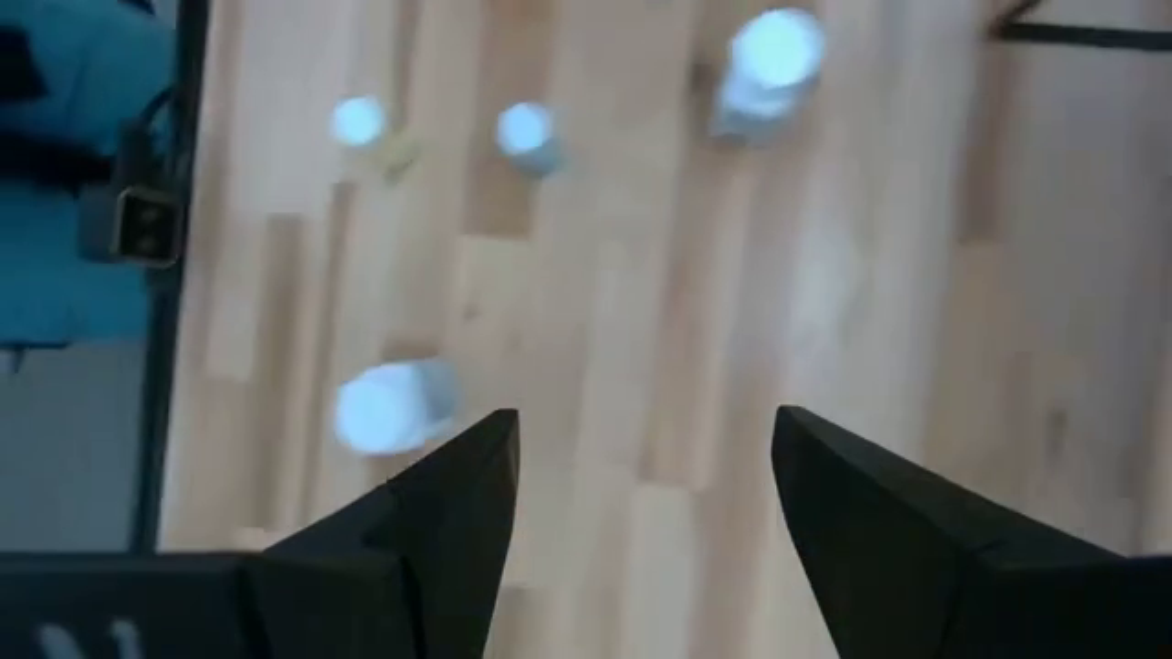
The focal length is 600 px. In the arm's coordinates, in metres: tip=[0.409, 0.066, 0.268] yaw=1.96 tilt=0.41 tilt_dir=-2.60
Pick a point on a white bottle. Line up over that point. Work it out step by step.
White bottle: pixel (779, 44)
Where the gripper would land: (637, 382)
Offset right in the picture ≈ 0.069 m
Offset up in the picture ≈ 0.169 m
Picture right, in the arm's axes = (cos(yaw), sin(yaw)) = (cos(1.96), sin(1.96)) = (-0.379, 0.925)
Picture up, in the arm's axes = (-sin(yaw), cos(yaw)) = (-0.925, -0.379)
Move = offset right × picture right + offset up × picture up = 0.069 × (-0.379, 0.925) + 0.169 × (-0.925, -0.379) = (-0.182, 0.000) m
New position = tip + move = (0.409, 0.066) + (-0.182, 0.000) = (0.227, 0.066) m
Distance to move = √((-0.182)² + 0.000²) = 0.182 m
Lined up before moving (within 0.02 m)? 0.182 ≥ 0.02, so no
